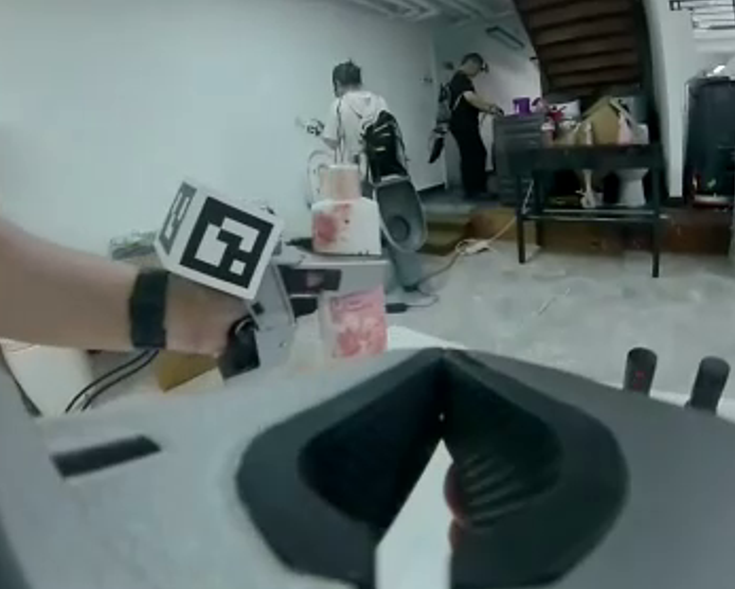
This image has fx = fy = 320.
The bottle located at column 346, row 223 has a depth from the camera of 0.30 metres.
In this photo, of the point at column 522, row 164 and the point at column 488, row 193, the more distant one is the point at column 488, row 193.
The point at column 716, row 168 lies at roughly 1.31 metres from the camera.
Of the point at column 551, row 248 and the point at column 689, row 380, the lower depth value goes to the point at column 689, row 380.
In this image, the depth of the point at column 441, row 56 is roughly 3.33 metres.
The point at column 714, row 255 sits 1.45 metres from the camera.
